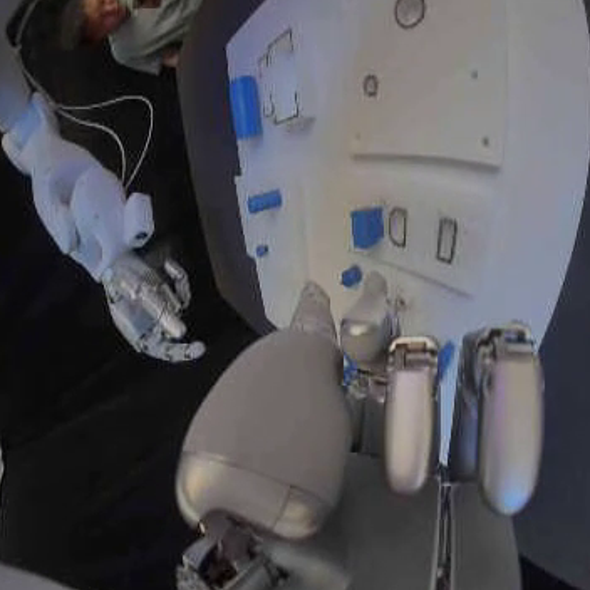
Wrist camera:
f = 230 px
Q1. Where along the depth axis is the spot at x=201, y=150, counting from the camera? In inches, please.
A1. About 16.5 inches.

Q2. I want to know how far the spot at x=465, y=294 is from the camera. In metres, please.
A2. About 0.126 metres.

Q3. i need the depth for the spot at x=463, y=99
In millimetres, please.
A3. About 87 millimetres.

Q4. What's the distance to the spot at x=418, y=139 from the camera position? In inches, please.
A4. About 4.6 inches.

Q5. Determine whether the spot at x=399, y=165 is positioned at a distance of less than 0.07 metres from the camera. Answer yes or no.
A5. No.

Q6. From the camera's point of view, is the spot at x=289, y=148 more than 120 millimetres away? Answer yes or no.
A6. Yes.

